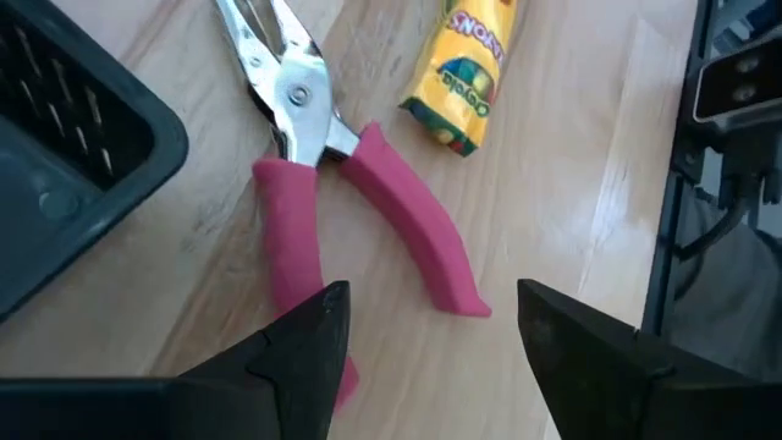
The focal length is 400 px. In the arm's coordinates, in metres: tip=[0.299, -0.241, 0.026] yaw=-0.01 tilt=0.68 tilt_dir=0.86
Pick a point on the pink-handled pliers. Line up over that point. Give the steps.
Pink-handled pliers: at (397, 198)
Spot straight below the gripper: (407, 292)
Offset right in the picture ≈ -0.009 m
Offset up in the picture ≈ 0.026 m
Picture right, in the arm's axes = (cos(yaw), sin(yaw)) = (cos(-0.01), sin(-0.01)) = (1.000, -0.010)
Picture up, in the arm's axes = (-sin(yaw), cos(yaw)) = (0.010, 1.000)
Move = offset right * picture right + offset up * picture up = -0.009 * (1.000, -0.010) + 0.026 * (0.010, 1.000) = (-0.009, 0.026) m
New position = tip + move = (0.299, -0.241) + (-0.009, 0.026) = (0.290, -0.215) m
Length of the move = sqrt((-0.009)^2 + 0.026^2) = 0.028 m
Lined up before the move (within 0.02 m)? 0.028 >= 0.02, so no
